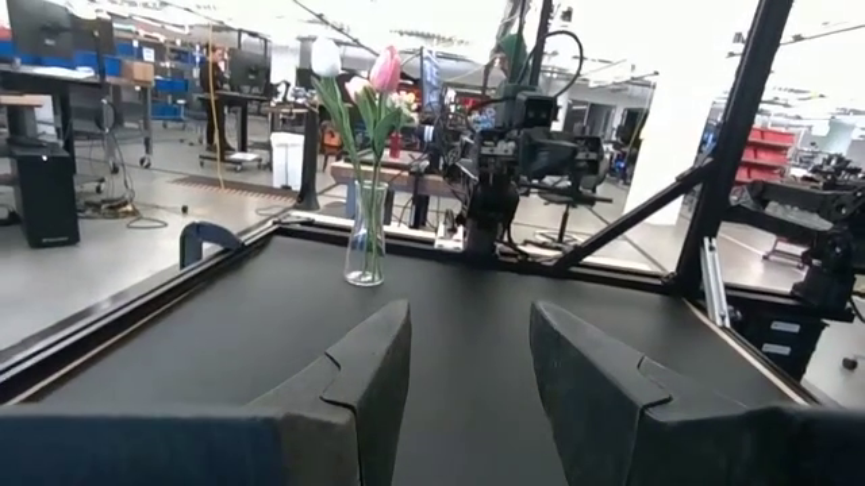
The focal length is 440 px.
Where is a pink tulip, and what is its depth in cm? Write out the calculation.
Location: (385, 68)
Endpoints: (385, 50), (385, 92)
Span in pixels = 92 − 50 = 42 px
True span ≈ 4.3 cm
Distance = focal length × true span / span in pixels = 440 × 4.3 / 42 = 45.0 cm
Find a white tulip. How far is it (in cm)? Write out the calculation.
Location: (326, 51)
Endpoints: (325, 38), (325, 76)
Span in pixels = 76 − 38 = 38 px
True span ≈ 5.1 cm
Distance = focal length × true span / span in pixels = 440 × 5.1 / 38 = 59.1 cm
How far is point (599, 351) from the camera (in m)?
0.076
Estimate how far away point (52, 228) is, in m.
2.791
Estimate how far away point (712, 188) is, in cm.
71.9
